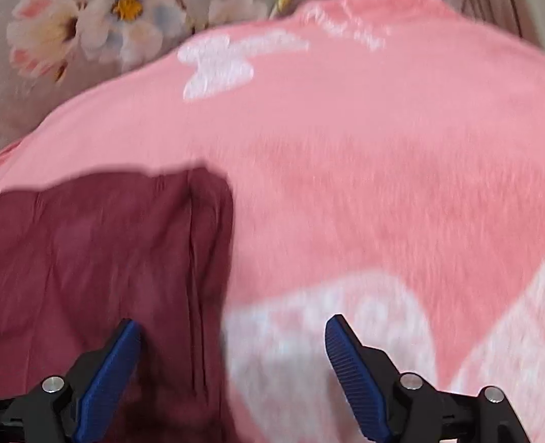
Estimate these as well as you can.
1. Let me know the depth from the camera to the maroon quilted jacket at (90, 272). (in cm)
14.8 centimeters
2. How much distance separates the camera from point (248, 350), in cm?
15.7 centimeters
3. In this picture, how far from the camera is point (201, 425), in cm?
11.6 centimeters
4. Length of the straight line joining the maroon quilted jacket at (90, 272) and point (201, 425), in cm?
10.0 centimeters
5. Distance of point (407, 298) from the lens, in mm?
156 millimeters
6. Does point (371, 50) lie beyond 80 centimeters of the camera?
no
